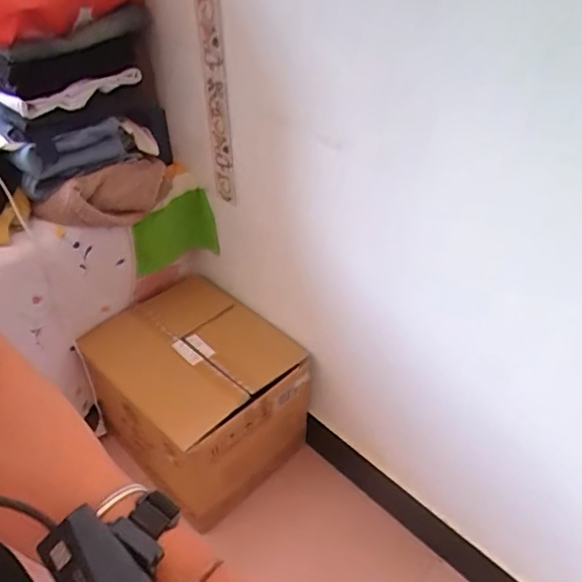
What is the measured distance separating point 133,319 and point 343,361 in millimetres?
483

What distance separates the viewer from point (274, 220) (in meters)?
1.12

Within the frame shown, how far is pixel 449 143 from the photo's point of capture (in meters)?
0.52

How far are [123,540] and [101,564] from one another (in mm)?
19

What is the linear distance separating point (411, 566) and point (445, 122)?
3.308 feet

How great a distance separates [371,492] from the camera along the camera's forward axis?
4.052 feet

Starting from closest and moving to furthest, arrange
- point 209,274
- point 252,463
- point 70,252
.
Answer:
point 70,252
point 252,463
point 209,274

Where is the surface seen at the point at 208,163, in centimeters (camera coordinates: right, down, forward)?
(-17.4, -26.8, 110.8)

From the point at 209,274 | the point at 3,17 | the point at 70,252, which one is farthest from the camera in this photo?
the point at 209,274

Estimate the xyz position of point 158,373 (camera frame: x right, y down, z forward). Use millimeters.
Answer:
(-282, 177, 1127)

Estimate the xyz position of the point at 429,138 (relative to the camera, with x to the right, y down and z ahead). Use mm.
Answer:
(149, -164, 566)

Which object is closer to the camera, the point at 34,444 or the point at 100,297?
the point at 34,444

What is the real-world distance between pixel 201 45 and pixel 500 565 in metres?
1.12

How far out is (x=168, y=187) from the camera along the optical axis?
1.11m

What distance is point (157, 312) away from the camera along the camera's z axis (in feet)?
4.03

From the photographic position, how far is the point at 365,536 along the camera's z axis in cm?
120.5

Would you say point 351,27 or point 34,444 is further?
point 351,27

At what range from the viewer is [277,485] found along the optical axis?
1296mm

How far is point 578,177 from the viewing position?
0.45 metres

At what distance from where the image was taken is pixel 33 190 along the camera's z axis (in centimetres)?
98.4

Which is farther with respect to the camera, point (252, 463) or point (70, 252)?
point (252, 463)

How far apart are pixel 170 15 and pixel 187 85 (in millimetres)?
122

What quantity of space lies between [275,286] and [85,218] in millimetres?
436
